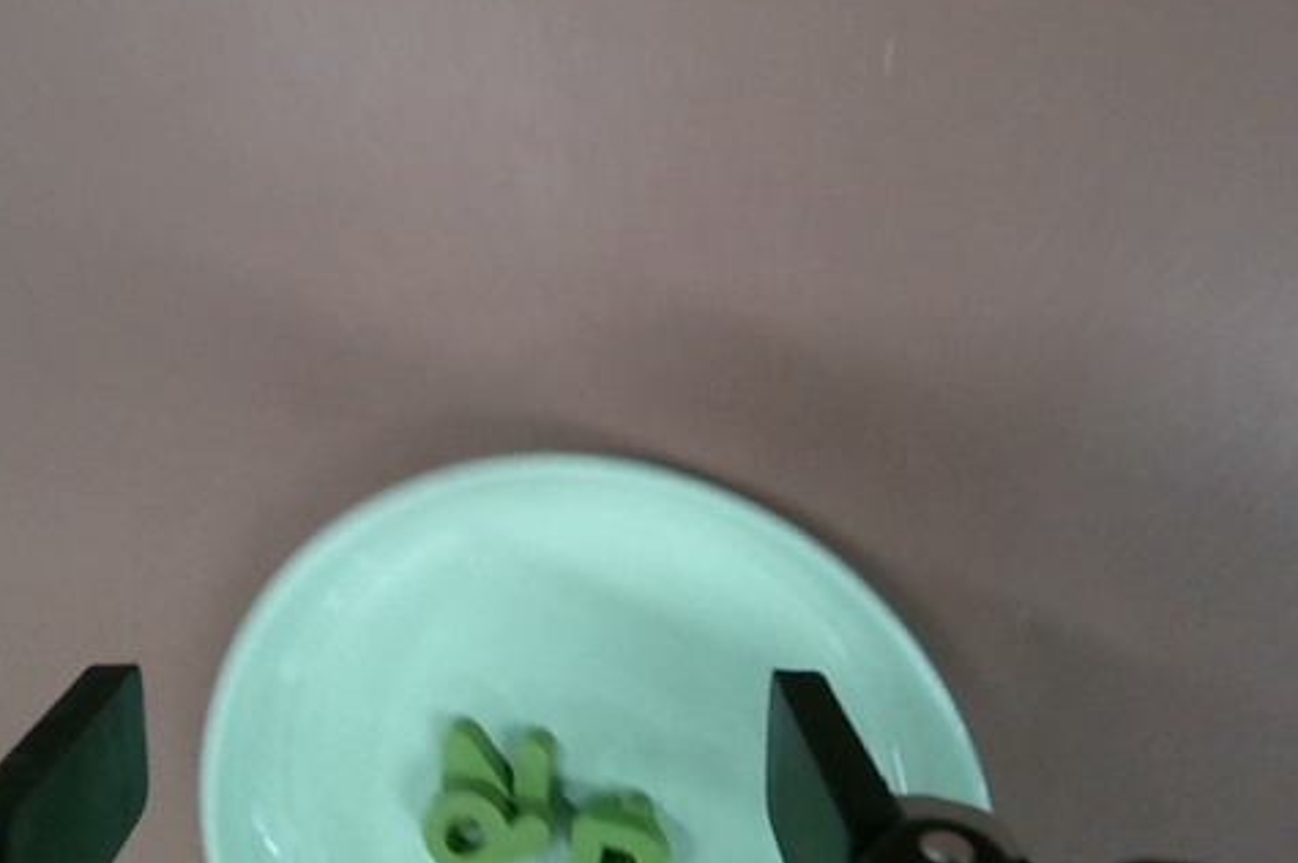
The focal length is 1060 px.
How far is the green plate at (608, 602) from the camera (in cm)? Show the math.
Physical span ≈ 18.7 cm
Edge pixels: (211, 714), (957, 714)
Span in pixels = 957 - 211 = 746 px
Depth = focal length × physical span / span in pixels = 1060 × 18.7 / 746 = 26.6 cm
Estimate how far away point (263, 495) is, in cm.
30.1
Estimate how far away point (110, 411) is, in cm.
30.9
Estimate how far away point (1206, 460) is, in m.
0.251
